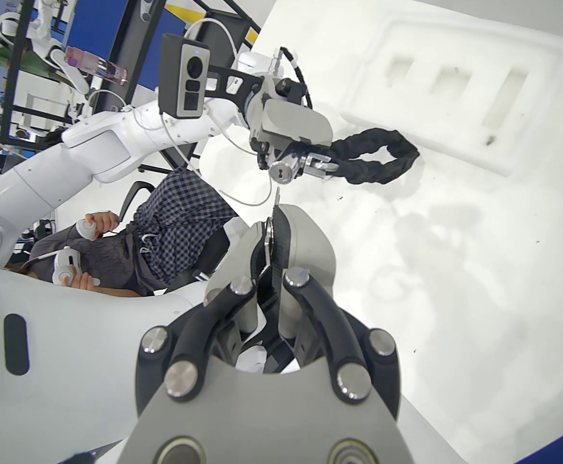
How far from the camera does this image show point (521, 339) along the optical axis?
0.334m

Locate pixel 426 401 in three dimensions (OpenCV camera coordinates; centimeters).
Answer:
(26.7, 31.2, 41.1)

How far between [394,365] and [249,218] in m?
0.583

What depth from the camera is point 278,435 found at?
2.01 inches

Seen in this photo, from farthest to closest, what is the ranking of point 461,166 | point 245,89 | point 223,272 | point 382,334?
point 461,166 → point 245,89 → point 223,272 → point 382,334

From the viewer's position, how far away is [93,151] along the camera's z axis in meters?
0.370

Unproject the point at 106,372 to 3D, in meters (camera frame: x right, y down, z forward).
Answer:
(-0.220, 0.178, 0.278)

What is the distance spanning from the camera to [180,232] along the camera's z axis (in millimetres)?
881

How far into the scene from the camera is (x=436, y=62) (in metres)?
0.356

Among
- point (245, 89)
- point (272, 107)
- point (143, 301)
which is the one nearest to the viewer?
point (272, 107)

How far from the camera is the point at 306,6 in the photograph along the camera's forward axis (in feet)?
1.683

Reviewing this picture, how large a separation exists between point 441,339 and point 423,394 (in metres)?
0.114

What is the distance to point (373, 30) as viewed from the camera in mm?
427

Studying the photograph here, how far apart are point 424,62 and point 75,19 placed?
1980 millimetres

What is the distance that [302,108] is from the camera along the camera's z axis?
184 mm

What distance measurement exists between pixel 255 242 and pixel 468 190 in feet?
1.388

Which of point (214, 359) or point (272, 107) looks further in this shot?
point (272, 107)

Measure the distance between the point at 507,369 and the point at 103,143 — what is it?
766 millimetres

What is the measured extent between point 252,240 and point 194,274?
31.34 inches

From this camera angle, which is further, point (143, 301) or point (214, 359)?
point (143, 301)

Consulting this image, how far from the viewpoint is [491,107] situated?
0.320 metres

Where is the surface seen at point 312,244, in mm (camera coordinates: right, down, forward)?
(14, 6, 103)

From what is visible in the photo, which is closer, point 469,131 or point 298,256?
point 298,256
